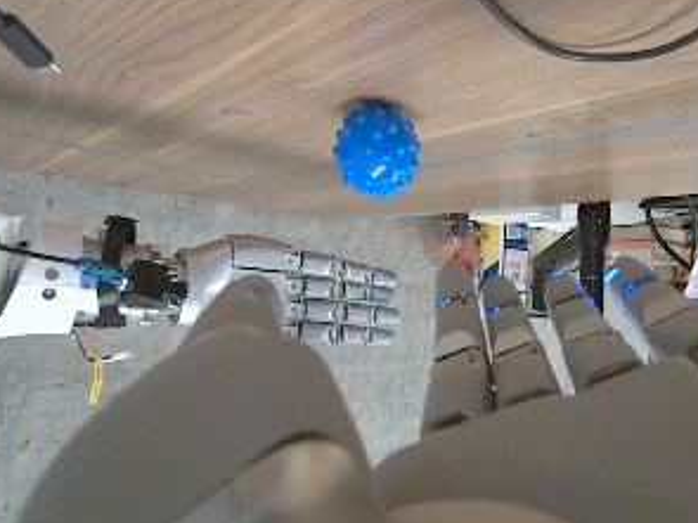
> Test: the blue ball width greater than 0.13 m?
No.
